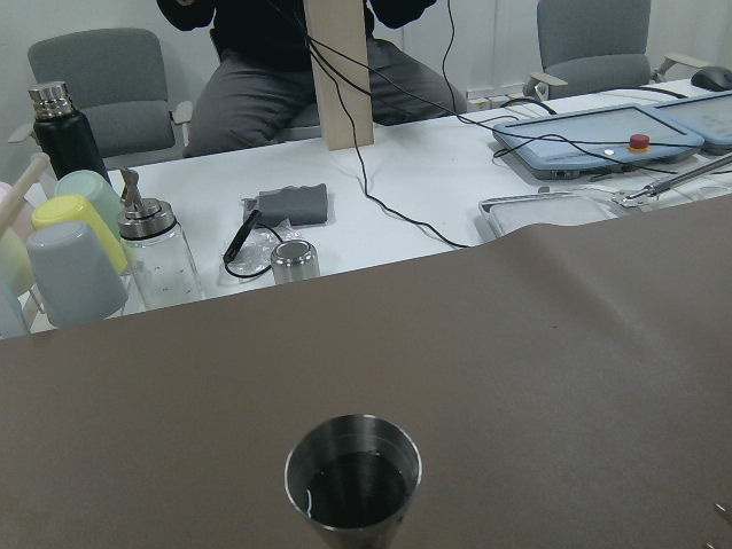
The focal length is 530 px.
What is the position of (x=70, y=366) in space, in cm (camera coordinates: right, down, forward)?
(-23.4, 7.3, 42.0)

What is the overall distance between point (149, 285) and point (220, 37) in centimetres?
105.6

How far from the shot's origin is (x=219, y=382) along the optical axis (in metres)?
0.392

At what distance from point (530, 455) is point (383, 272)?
0.223 meters

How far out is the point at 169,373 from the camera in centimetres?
40.4

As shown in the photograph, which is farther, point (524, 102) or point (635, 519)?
point (524, 102)

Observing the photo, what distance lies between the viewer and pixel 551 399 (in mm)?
350

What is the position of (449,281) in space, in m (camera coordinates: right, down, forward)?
(0.074, 0.006, 0.471)

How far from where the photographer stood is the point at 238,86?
120.9cm

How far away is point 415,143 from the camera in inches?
41.48

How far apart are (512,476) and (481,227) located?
49.2 centimetres

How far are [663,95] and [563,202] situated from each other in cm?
64.5

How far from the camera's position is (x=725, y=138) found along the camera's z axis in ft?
2.907

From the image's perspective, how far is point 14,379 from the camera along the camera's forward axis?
41.2cm

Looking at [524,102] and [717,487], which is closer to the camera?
[717,487]

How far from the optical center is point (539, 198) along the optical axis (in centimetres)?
74.5

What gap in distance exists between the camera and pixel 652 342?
1.267 ft

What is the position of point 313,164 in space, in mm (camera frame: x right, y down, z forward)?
(-98, -208, 1004)

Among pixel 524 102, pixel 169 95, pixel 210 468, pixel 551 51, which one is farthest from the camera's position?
pixel 169 95

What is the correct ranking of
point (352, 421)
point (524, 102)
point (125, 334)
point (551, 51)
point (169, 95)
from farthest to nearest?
point (169, 95) → point (551, 51) → point (524, 102) → point (125, 334) → point (352, 421)

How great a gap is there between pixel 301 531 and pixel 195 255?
0.537 metres

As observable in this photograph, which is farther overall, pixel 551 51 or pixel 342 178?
pixel 551 51

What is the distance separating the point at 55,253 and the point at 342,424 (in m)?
0.392
